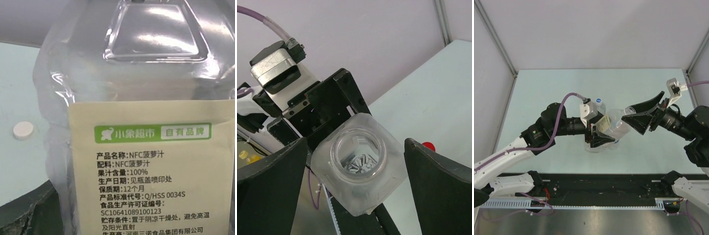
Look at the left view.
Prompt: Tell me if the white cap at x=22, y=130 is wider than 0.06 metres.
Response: No.

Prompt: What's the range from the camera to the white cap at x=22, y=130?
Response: The depth is 55.7 centimetres.

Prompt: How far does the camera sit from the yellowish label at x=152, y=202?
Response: It's roughly 9.4 centimetres from the lens.

